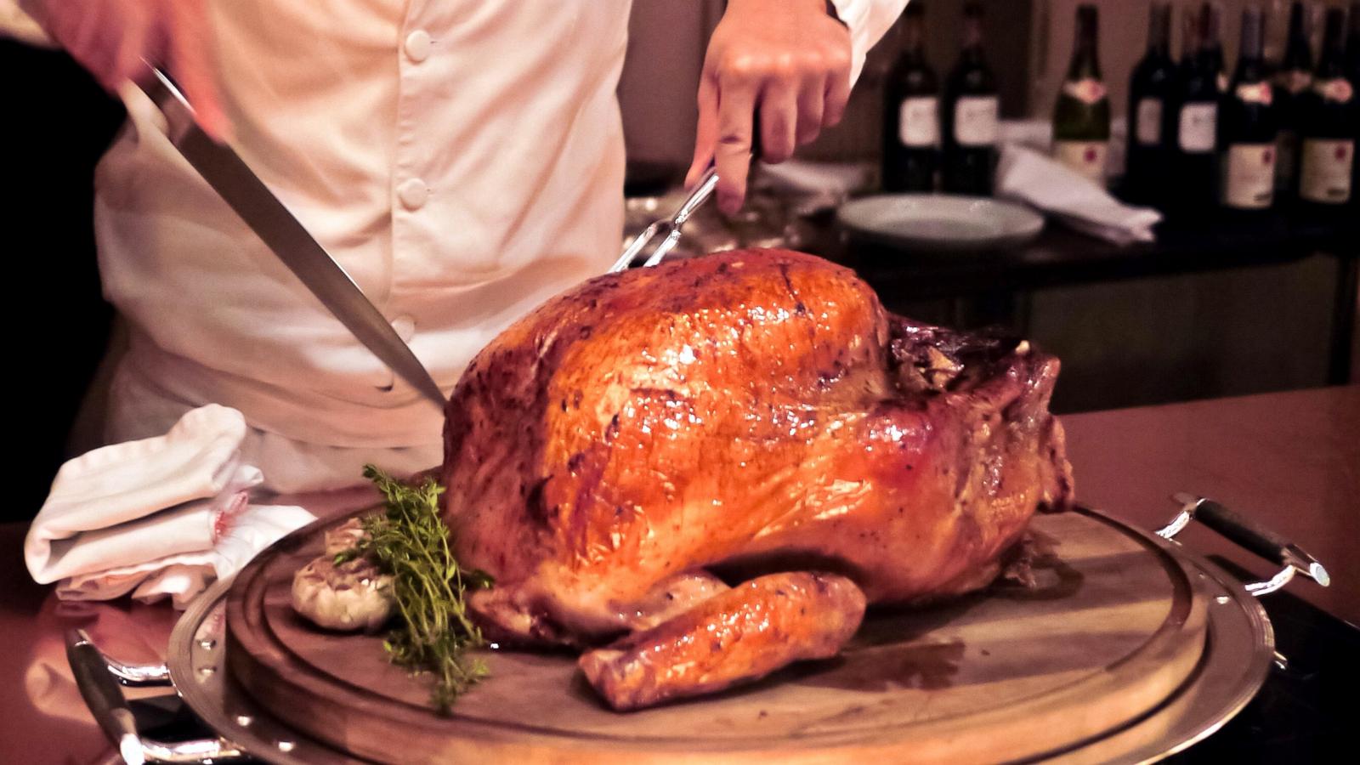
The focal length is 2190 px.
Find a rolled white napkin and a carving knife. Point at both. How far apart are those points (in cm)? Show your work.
Rolled white napkin: at (155, 513), depth ≈ 138.3 cm
Carving knife: at (286, 235), depth ≈ 133.8 cm
Difference across the image ≈ 19.5 cm
Depth difference = 138.3 - 133.8 = 4.5 cm
Distance = √(difference across the image² + depth difference²) = √(19.5² + 4.5²) = 20.0 cm
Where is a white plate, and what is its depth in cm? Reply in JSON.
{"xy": [940, 221], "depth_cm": 270.7}
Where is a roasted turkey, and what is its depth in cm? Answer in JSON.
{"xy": [736, 468], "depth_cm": 121.7}
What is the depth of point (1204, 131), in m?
2.888
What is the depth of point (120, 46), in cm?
126.6
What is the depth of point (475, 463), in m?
1.281
